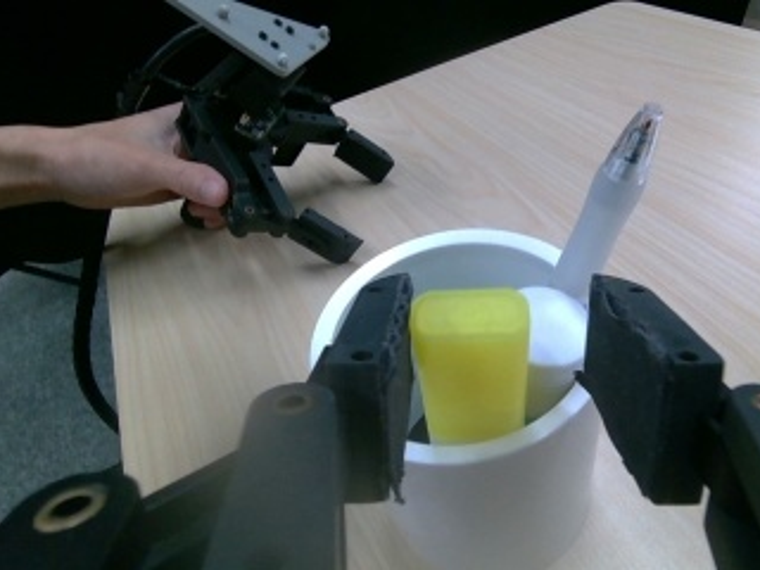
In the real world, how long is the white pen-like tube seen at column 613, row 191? Approximately 1.9in
